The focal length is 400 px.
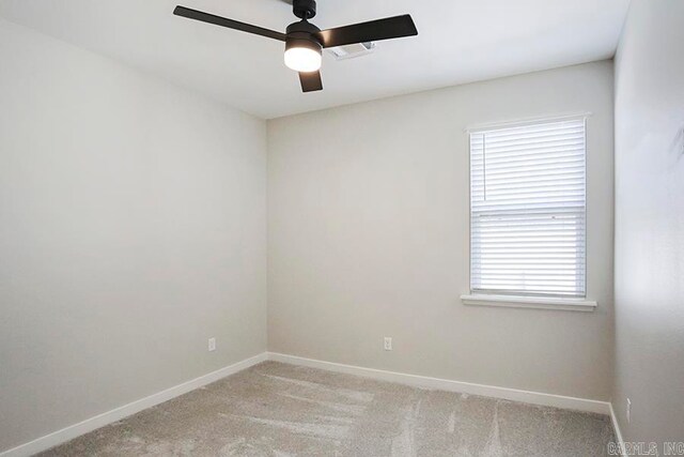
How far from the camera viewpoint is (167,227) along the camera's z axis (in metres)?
3.42

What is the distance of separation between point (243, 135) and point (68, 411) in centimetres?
279

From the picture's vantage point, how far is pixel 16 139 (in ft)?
8.13

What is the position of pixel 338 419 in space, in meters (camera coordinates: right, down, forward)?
(-0.03, 1.41, 2.99)

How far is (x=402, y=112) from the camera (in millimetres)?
3775

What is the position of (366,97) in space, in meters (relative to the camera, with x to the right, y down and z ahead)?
(0.23, -1.24, 3.85)

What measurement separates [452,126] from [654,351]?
7.69 ft

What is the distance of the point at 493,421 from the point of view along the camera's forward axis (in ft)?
9.58

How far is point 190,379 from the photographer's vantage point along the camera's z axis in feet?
11.8

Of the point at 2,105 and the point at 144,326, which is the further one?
the point at 144,326

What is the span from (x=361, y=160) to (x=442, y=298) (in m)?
1.52

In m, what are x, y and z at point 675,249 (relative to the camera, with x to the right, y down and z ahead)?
(1.15, 0.07, 1.40)

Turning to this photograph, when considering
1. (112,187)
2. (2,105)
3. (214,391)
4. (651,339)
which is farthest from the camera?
(214,391)

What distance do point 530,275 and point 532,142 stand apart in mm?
1060

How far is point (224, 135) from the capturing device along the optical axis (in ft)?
13.2

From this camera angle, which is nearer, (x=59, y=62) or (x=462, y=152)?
(x=59, y=62)

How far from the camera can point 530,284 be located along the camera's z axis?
323cm

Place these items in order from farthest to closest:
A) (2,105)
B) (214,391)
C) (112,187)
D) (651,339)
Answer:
(214,391)
(112,187)
(2,105)
(651,339)

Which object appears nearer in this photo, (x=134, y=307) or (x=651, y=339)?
(x=651, y=339)

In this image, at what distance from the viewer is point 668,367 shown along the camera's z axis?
1.49m

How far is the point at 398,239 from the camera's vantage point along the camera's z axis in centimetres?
378

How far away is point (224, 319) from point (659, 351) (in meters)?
3.40

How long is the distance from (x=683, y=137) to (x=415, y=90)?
258 cm
